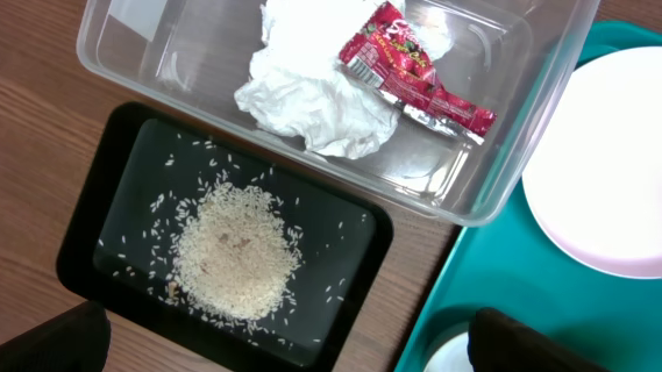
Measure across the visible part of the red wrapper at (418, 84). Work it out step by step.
True span ≈ 13.0 cm
Edge pixels: (362, 28), (474, 141)
Apparent span = √((474 − 362)² + (141 − 28)²) = 159 px
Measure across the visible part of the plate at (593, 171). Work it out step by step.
True span ≈ 17.2 cm
Edge pixels: (592, 62), (592, 267)
Apparent span = 267 − 62 = 205 px
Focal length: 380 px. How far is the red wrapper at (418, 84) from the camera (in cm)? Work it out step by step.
Distance = focal length × true span / apparent span = 380 × 13.0 / 159 = 31.1 cm
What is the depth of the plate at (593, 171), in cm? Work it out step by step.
Distance = focal length × true span / apparent span = 380 × 17.2 / 205 = 31.9 cm
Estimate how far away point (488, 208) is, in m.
0.246
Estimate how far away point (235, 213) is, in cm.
36.6
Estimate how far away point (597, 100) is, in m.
0.320
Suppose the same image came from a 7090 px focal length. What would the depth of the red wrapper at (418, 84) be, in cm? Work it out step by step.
Distance = focal length × true span / apparent span = 7090 × 13.0 / 159 = 579.7 cm
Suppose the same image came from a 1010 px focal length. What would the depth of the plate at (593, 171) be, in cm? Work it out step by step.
Distance = focal length × true span / apparent span = 1010 × 17.2 / 205 = 84.7 cm
